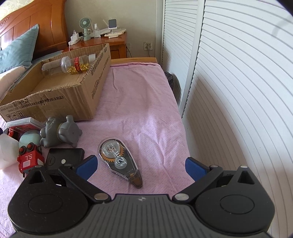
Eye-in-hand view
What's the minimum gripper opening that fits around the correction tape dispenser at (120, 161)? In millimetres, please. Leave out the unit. 35
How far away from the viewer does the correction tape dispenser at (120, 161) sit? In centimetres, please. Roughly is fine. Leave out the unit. 18
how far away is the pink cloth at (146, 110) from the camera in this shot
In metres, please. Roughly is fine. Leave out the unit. 0.25
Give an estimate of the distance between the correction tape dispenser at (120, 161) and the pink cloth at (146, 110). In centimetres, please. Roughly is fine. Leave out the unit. 11
